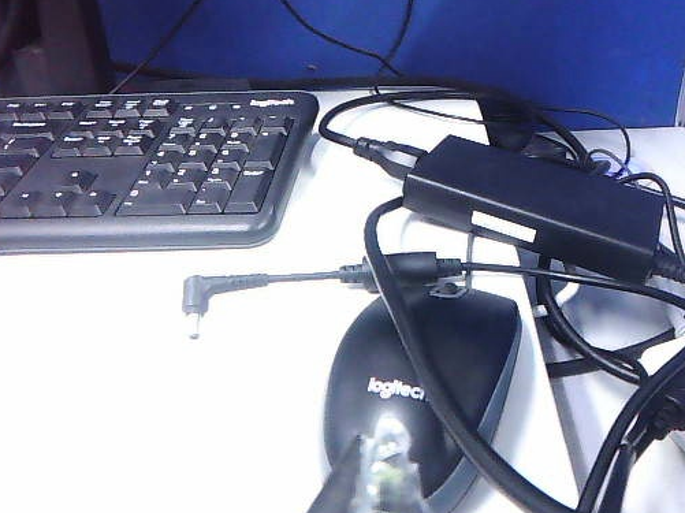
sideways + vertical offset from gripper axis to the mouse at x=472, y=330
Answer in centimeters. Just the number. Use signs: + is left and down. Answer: (-2.1, 7.0)
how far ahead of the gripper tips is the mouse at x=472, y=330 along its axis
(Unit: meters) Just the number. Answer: 0.099
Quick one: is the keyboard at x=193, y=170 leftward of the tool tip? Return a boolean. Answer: true
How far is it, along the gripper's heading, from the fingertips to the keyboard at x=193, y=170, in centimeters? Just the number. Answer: 24.3
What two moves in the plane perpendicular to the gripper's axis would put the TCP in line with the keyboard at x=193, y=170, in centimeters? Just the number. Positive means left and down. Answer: (13.0, 8.8)
